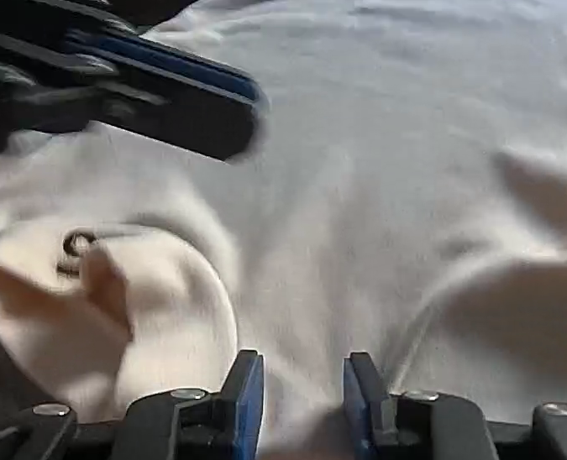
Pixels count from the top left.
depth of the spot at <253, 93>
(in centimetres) 17.6 centimetres
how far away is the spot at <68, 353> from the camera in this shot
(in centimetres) 17.0 centimetres
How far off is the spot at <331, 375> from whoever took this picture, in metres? 0.180 metres
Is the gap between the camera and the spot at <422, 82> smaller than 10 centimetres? No
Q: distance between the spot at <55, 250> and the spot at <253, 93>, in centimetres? 7.9 centimetres
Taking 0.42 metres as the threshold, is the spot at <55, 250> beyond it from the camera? No
